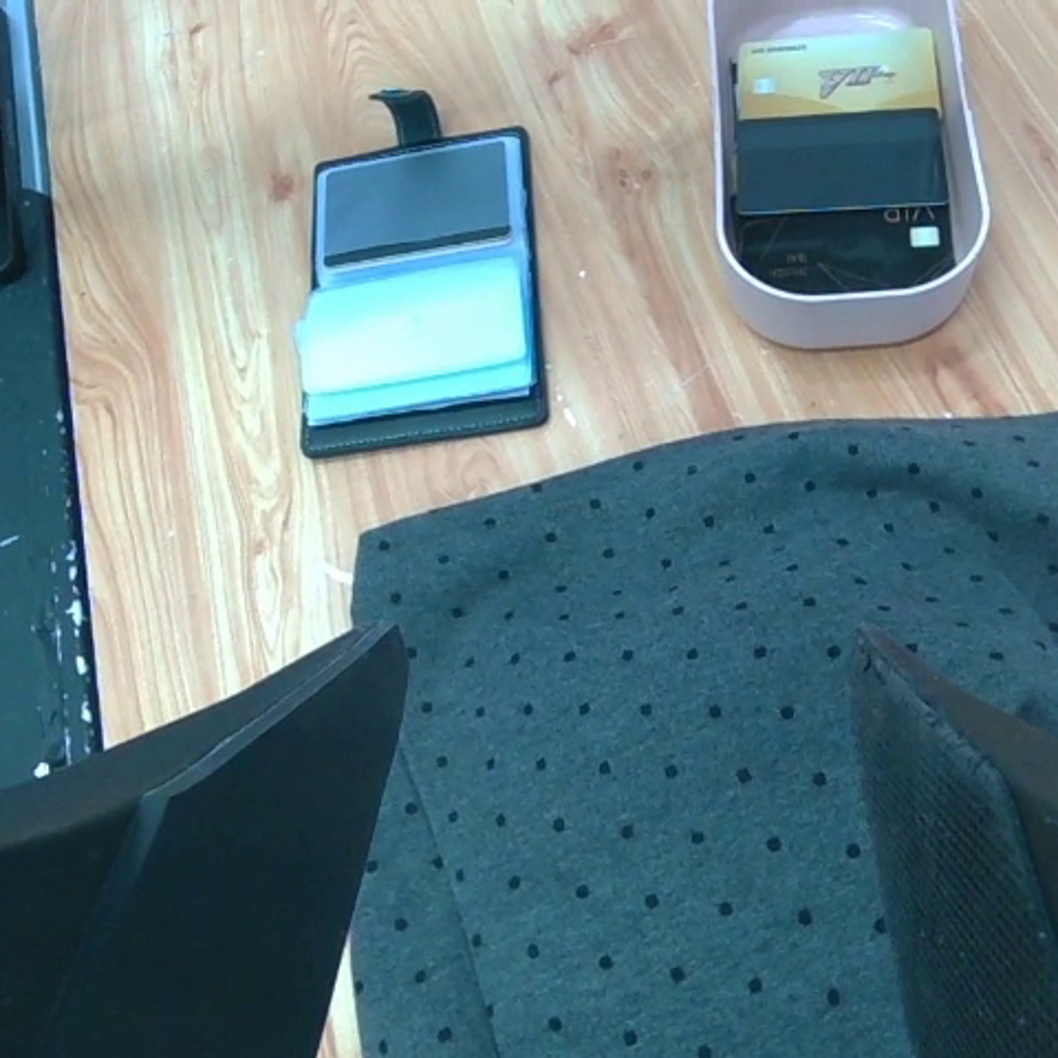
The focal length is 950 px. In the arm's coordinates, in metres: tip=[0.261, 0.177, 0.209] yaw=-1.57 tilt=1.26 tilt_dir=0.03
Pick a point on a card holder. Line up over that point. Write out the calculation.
Card holder: pixel (417, 329)
Spot straight below the gripper: (676, 779)
Error right in the image ~ -0.108 m
Error up in the image ~ 0.186 m
Image right, in the arm's axes = (cos(yaw), sin(yaw)) = (cos(-1.57), sin(-1.57)) = (0.001, -1.000)
Image up, in the arm's axes = (-sin(yaw), cos(yaw)) = (1.000, 0.001)
Move = error right * image right + error up * image up = -0.108 * (0.001, -1.000) + 0.186 * (1.000, 0.001) = (0.186, 0.108) m
New position = tip + move = (0.261, 0.177) + (0.186, 0.108) = (0.447, 0.285) m
Distance to move = sqrt(0.186**2 + 0.108**2) = 0.215 m
Already lined up (within 0.02 m)? 0.215 >= 0.02, so no
